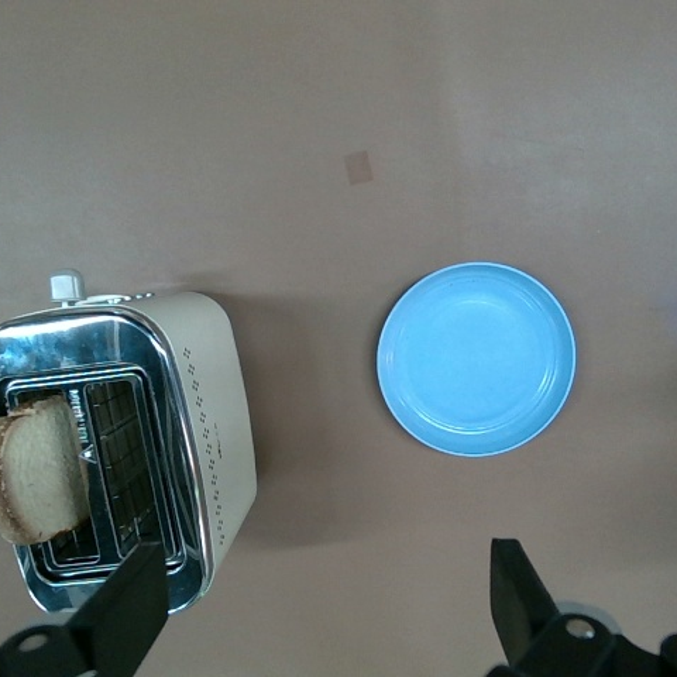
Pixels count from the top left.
The answer for where the blue plate at (477, 346) is vertically in the image relative to the bread slice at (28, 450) is up.
The sideways direction that takes the gripper away from the blue plate at (477, 346) is left.
Horizontal direction the toaster must be moved in the image to align with the gripper: right.
